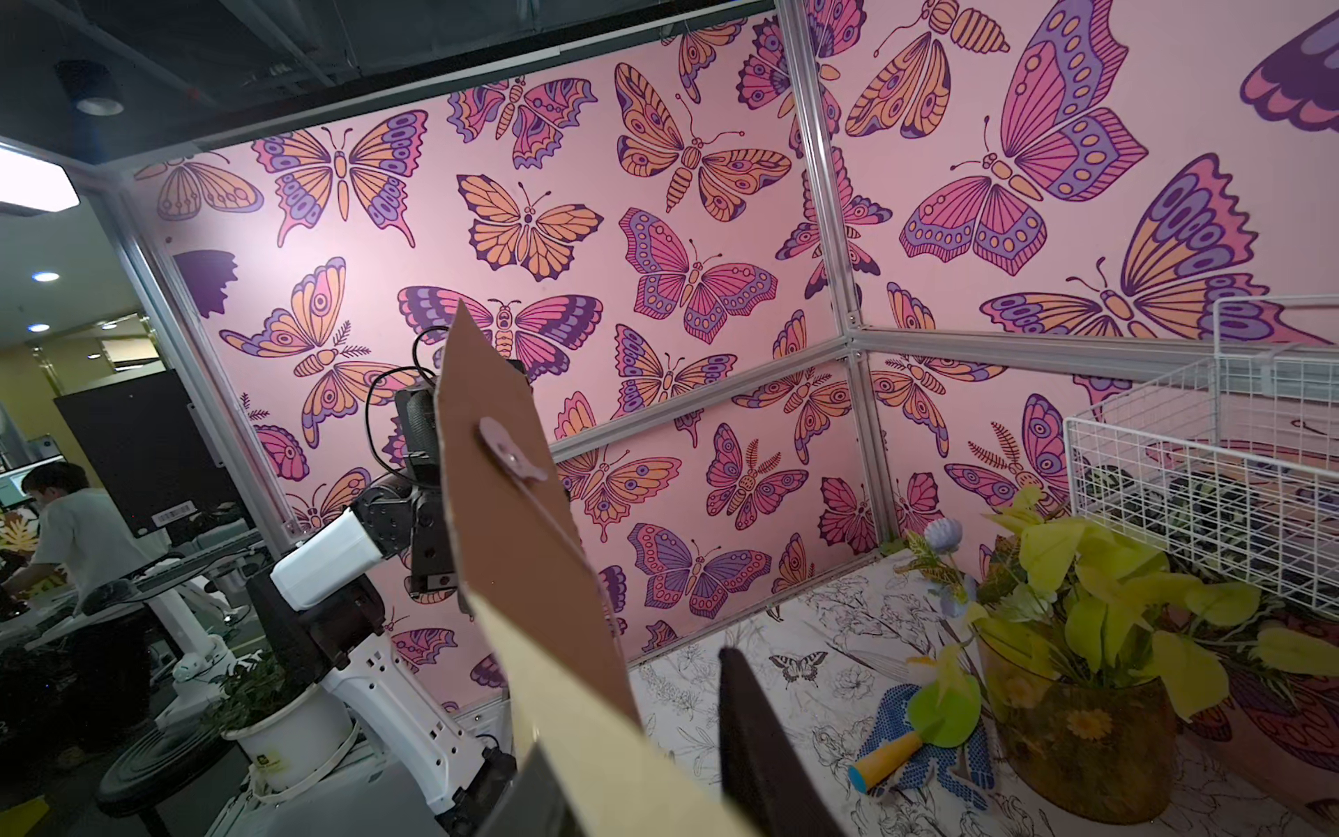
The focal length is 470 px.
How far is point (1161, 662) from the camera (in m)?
0.34
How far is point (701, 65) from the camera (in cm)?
77.5
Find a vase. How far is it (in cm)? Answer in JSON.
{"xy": [1090, 742], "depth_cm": 43.9}
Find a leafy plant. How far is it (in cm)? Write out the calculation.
Location: (258, 687)
Edges: (231, 672), (265, 717)
Size in pixels = √((265 − 231)² + (717 − 672)²) = 56 px
Real size ≈ 9.3 cm
Distance = focal length × real size ÷ size in pixels = 470 × 9.3 ÷ 56 = 78.1 cm
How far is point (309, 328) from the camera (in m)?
0.72
